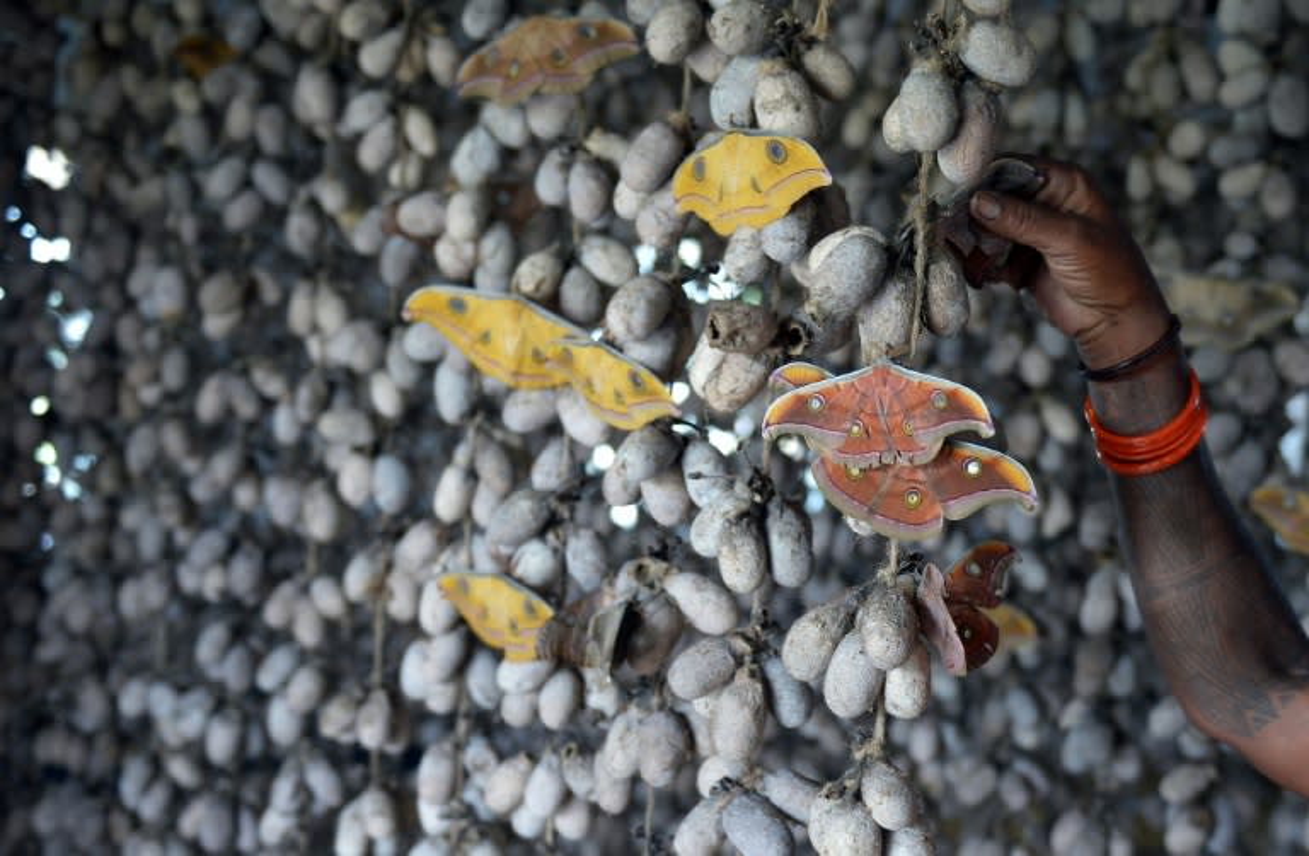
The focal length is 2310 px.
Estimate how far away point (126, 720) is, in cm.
164.5
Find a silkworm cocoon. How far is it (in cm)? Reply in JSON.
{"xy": [972, 135], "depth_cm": 110.9}
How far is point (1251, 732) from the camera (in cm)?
134.4
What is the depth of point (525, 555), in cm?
132.4
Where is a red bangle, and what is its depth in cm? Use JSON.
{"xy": [1151, 442], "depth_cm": 130.5}
